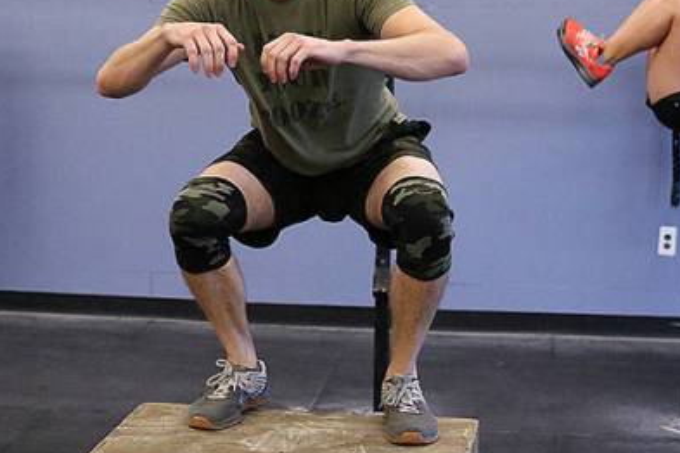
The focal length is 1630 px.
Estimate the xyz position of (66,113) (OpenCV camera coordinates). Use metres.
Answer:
(-1.06, -0.44, 6.26)

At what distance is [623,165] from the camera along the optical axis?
19.9ft

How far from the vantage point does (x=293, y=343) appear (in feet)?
19.5

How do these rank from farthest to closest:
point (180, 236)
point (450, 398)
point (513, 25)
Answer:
point (513, 25), point (450, 398), point (180, 236)

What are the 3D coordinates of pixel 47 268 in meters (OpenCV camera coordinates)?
(-1.14, 0.17, 6.32)

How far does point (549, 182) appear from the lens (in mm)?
6101

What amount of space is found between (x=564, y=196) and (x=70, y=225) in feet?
6.22

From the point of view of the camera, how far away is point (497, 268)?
6148mm

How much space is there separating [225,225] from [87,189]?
3.41m

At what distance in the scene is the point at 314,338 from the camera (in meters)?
6.04

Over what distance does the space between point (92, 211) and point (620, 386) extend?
86.2 inches

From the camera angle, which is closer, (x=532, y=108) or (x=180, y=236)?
(x=180, y=236)

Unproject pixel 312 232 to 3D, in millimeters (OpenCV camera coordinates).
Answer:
(-107, 23, 6245)

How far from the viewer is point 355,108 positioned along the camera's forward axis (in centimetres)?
307

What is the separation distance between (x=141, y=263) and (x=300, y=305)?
0.64 m

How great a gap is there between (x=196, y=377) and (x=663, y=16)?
1.86 meters

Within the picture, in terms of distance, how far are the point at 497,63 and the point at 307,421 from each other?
3405 millimetres

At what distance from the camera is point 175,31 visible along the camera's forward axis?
277 cm

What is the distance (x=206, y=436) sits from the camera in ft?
8.88

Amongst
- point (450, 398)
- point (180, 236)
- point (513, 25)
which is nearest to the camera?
point (180, 236)

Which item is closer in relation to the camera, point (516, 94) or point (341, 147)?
point (341, 147)

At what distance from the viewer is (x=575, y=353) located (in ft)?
19.1
